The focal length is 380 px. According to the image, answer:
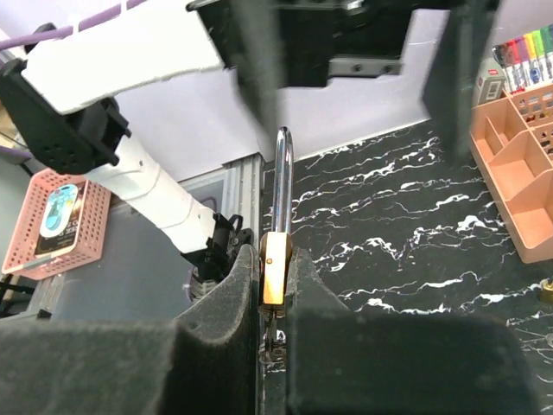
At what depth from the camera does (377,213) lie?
2.132 ft

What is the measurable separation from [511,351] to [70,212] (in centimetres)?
105.4

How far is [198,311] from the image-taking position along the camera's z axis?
88mm

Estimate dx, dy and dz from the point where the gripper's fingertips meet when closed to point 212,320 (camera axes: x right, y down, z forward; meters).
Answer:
(-0.015, 0.005, -0.068)

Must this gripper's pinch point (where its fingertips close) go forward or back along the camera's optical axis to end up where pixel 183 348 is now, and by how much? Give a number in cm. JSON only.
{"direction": "back", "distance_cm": 10.8}

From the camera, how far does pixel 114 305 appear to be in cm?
78.2

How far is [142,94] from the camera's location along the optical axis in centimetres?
74.2

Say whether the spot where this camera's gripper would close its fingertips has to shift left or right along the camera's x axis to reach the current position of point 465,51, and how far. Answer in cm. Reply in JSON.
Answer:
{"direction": "right", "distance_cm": 9.2}

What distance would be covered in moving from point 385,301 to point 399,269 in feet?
0.18

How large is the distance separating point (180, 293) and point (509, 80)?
2.292 ft

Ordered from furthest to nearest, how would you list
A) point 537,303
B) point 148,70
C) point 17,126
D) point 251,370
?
point 537,303 > point 17,126 > point 148,70 > point 251,370

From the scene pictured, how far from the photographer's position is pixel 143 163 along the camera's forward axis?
1.575 ft

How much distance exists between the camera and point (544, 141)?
543 mm

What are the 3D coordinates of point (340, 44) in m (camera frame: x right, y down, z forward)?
(0.039, -0.099, 0.226)

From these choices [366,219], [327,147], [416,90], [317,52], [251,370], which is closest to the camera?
[251,370]

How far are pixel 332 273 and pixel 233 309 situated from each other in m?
0.55

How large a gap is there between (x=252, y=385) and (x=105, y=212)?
3.165 ft

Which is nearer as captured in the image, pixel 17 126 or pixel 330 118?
pixel 17 126

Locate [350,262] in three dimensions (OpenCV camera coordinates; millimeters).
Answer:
(123, 91, 615)

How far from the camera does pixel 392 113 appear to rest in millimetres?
786

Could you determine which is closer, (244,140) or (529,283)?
(529,283)

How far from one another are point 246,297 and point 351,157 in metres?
0.69

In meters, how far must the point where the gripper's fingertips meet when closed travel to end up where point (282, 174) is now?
0.03

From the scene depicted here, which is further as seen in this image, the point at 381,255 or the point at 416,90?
the point at 416,90

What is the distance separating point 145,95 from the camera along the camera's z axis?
744 mm

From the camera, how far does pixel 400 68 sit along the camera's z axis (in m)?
0.24

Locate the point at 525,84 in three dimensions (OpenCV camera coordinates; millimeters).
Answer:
(417, -206, 598)
